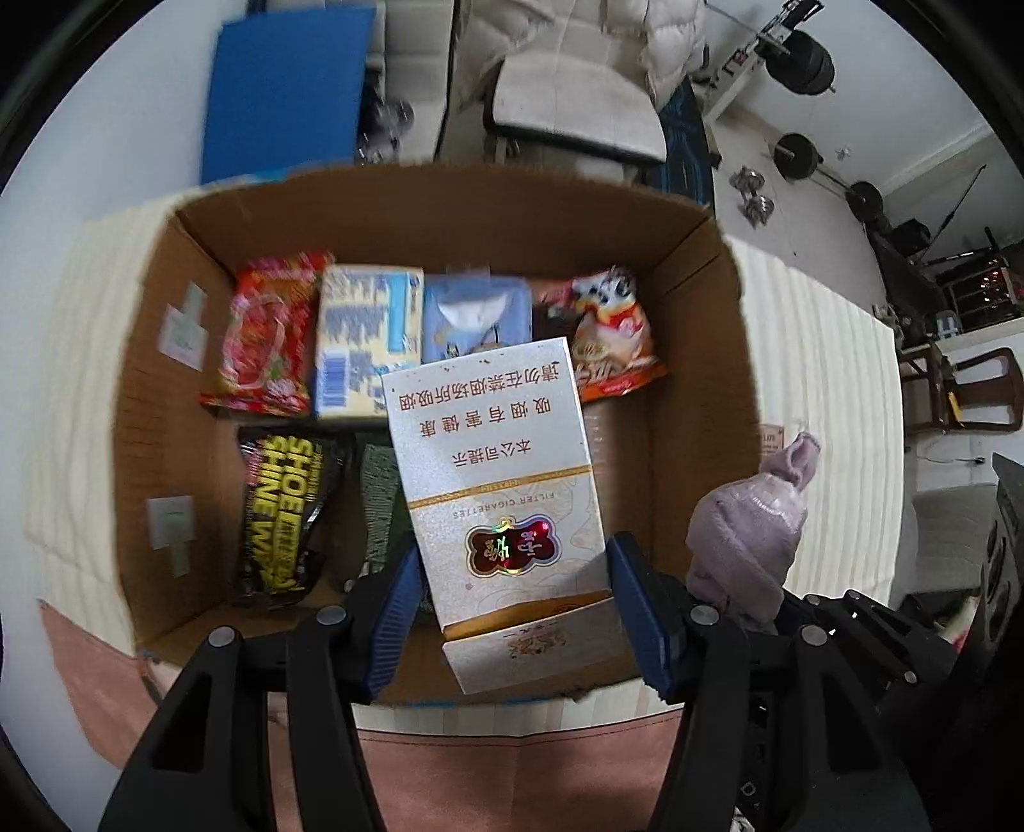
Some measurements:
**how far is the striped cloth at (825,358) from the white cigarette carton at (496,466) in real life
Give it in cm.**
44.8 centimeters

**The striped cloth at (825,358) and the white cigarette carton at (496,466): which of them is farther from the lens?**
the striped cloth

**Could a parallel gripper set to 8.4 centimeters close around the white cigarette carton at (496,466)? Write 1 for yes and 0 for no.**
1

